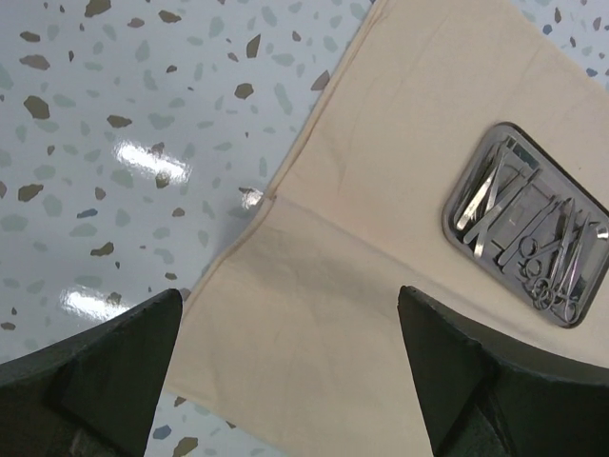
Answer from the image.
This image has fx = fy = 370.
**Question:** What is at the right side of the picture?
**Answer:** It is a metal tray holding scissors and other slender metal tools.

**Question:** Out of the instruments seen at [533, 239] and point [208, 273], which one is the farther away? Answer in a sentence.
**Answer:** Of the instruments seen at [533, 239] and point [208, 273], the one sitting further away is the instruments seen at [533, 239].

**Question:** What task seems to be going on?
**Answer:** Handling or sorting surgical-style tools

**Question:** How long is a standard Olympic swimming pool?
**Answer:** 50 metres

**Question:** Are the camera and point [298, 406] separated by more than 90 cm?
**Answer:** no

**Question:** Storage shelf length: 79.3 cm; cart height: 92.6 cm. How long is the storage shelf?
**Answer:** The storage shelf is 79.3 cm long.

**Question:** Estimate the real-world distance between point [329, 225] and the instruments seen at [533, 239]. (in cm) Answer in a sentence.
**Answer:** The estimated distance from the instruments seen at [533, 239] to point [329, 225] is 26.0 cm.

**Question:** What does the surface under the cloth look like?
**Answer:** It is a glossy, pale surface speckled with brown and grey-green chips, like terrazzo.

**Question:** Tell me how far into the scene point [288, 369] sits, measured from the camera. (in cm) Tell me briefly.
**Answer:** The scene depth at point [288, 369] is 36.3 cm.

